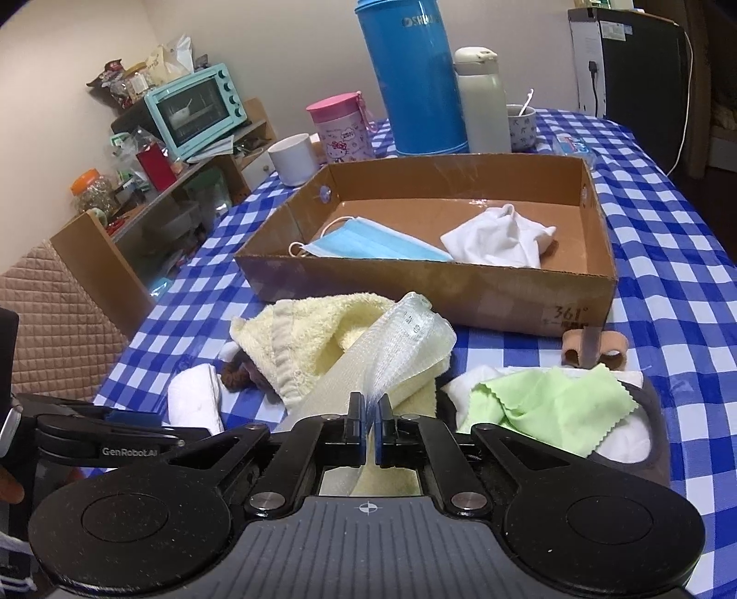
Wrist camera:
Please report the distance between the lens and the blue face mask located at [369, 244].
Answer:
38.1 centimetres.
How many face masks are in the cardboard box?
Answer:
There is one face mask in the cardboard box.
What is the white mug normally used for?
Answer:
Drinking hot or cold drinks.
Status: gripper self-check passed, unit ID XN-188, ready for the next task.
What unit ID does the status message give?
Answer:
The unit ID is XN-188.
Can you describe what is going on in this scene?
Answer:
A black gripper is reaching over a table with a blue and white checked cloth, holding a piece of clear plastic above a pale yellow towel. An open cardboard box with a blue face mask and a white cloth inside sits behind it. Cups and bottles stand at the back, and a cluttered shelf is on the left.
